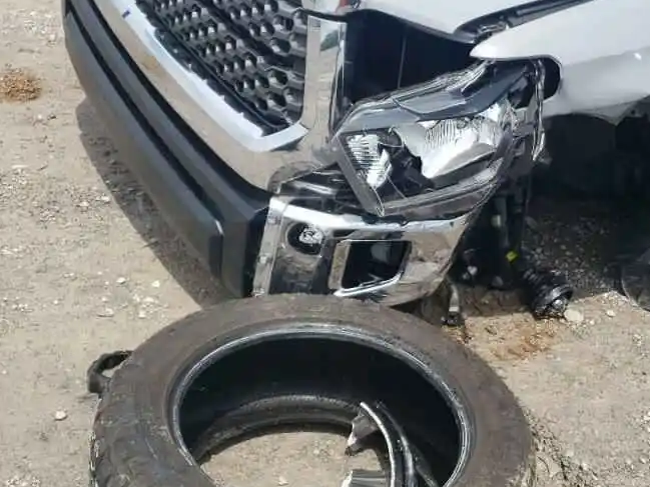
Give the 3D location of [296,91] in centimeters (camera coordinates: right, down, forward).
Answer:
(-7, -37, 282)

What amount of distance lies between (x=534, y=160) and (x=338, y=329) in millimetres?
669

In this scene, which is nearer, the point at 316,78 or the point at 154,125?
the point at 316,78

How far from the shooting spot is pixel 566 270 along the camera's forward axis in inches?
155

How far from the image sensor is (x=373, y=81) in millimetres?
2911

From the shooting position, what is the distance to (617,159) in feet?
12.1

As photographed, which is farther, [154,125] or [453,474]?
[154,125]

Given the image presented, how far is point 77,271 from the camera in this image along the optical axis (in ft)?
12.1

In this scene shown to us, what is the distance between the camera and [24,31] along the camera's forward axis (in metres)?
5.25

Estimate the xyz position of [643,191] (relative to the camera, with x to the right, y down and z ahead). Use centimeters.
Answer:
(105, -17, 376)

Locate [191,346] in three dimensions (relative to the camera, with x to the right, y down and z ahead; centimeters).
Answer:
(-32, 25, 287)

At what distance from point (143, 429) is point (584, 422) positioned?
1355 mm

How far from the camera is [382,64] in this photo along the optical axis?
115 inches

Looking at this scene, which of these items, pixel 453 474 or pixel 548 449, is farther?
pixel 548 449

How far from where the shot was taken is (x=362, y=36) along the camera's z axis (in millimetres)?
2801

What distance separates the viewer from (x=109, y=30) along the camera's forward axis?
3.59 meters

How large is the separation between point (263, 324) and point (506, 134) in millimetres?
768

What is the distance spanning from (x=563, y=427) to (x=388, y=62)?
3.87 feet

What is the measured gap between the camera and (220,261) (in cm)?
301

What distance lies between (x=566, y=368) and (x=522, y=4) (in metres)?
1.22

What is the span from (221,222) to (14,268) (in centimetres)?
102
